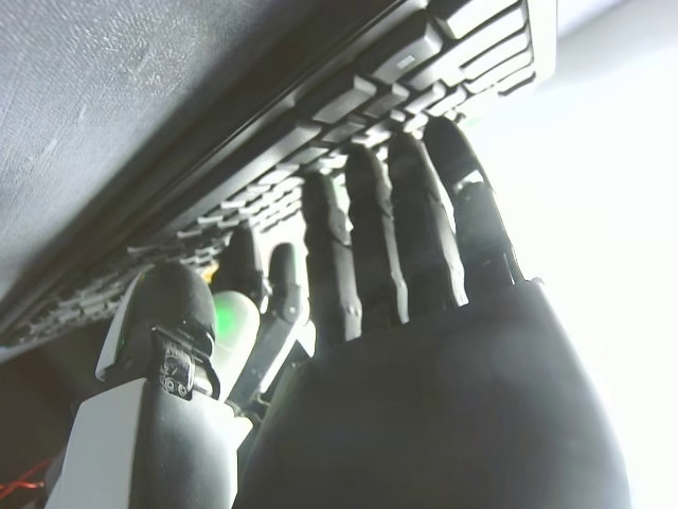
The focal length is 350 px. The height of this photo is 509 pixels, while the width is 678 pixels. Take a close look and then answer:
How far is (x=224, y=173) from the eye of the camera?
0.136 m

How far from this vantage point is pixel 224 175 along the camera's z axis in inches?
5.41

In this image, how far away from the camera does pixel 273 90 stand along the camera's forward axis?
10.6 centimetres

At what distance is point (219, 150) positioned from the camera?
0.402ft

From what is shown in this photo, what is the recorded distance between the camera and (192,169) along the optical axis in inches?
5.10

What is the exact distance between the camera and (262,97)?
10.8 cm
